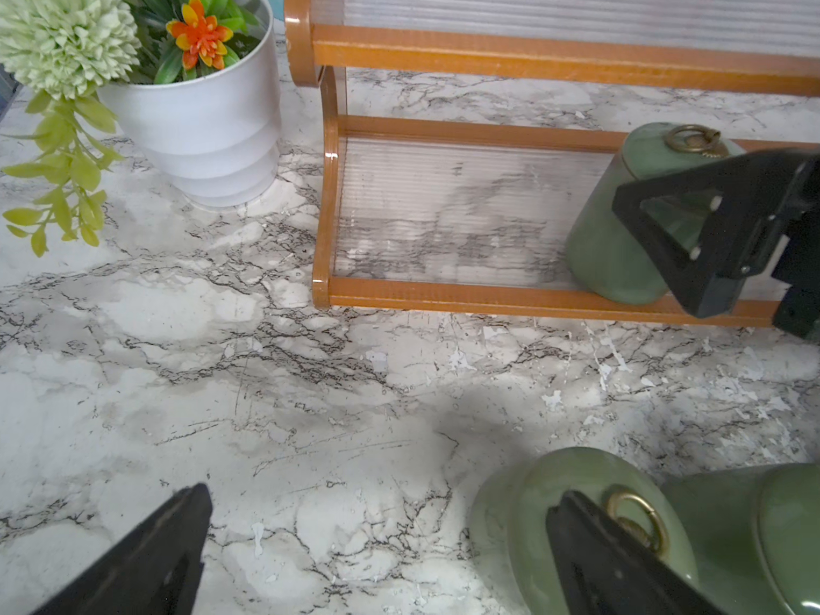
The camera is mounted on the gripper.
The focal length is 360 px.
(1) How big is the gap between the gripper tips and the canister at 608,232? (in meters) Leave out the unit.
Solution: 0.222
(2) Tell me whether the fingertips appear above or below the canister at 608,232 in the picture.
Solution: below
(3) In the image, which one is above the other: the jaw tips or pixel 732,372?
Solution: pixel 732,372
